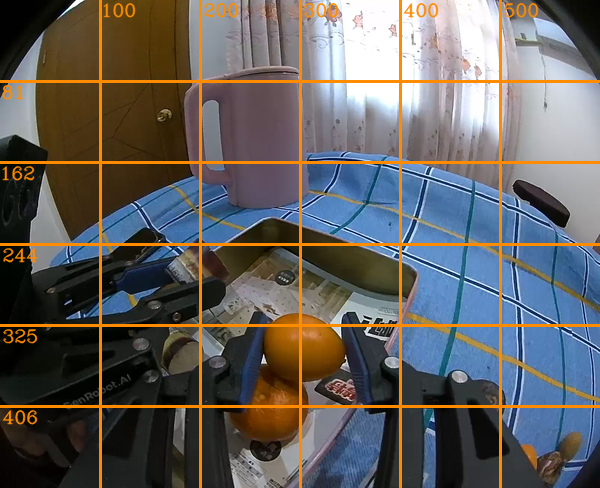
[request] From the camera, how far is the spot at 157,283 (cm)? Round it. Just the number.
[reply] 13
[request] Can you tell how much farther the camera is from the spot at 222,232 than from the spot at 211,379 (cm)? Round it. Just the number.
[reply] 22
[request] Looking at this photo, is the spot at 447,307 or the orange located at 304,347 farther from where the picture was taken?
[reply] spot at 447,307
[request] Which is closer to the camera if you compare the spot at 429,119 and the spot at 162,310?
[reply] spot at 162,310
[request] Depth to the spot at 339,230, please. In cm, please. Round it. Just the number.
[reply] 28
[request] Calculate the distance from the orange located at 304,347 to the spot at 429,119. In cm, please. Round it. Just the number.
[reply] 136
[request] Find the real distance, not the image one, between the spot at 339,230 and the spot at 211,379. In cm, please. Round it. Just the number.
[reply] 24
